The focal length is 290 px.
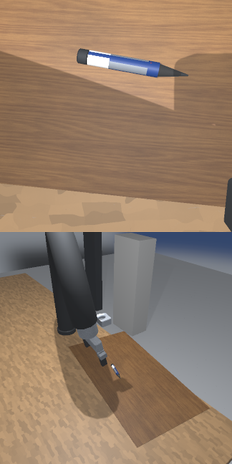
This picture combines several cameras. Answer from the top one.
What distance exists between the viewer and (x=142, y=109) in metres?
0.23

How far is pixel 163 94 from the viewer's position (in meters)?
0.23

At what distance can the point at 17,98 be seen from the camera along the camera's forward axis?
0.24 m

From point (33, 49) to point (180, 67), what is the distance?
12.0cm

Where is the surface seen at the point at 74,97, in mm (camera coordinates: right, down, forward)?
(-34, -15, 234)

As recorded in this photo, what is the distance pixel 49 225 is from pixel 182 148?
12.2 centimetres

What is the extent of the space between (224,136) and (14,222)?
18.0 centimetres

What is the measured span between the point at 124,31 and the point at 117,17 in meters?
0.01

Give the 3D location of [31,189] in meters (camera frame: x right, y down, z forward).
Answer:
(-0.069, 0.059, 0.233)

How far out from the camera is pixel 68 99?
235mm

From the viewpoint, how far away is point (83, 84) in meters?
0.23

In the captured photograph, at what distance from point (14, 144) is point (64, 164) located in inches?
1.76

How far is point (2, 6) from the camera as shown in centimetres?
24.2

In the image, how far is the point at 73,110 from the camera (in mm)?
234

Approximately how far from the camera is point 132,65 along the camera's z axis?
0.22m

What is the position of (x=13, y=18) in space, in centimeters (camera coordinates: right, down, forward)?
(-8.7, -8.2, 24.1)

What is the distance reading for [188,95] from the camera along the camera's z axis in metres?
0.23
